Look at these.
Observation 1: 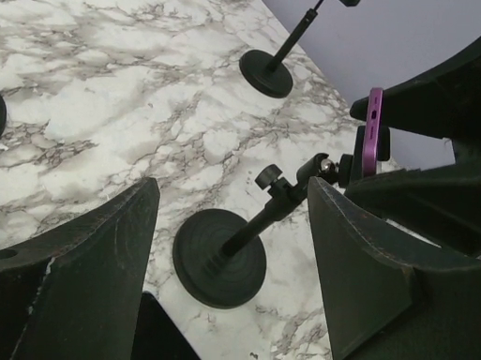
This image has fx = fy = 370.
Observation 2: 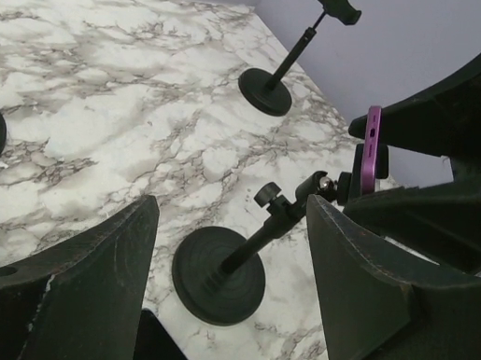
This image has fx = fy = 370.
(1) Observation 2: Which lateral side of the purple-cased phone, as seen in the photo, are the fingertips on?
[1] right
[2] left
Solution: 2
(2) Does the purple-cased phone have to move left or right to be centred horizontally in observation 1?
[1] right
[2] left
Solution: 2
